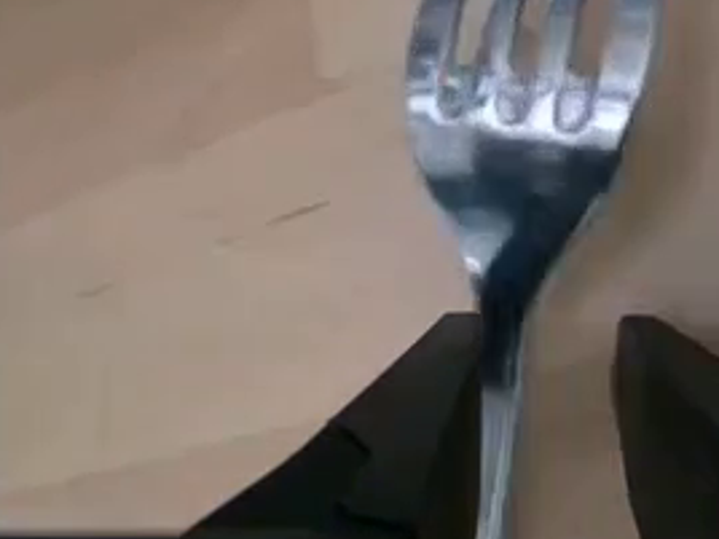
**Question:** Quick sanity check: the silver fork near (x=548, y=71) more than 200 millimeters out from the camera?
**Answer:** nope

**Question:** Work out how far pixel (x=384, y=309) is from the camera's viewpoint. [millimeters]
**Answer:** ~133 millimeters

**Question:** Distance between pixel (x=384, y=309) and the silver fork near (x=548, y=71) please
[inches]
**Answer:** ~1.8 inches

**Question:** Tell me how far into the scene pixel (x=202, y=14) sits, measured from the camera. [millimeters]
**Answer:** ~151 millimeters

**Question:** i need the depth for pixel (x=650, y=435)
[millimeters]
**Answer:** ~90 millimeters

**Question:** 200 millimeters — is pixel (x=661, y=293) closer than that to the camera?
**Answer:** yep

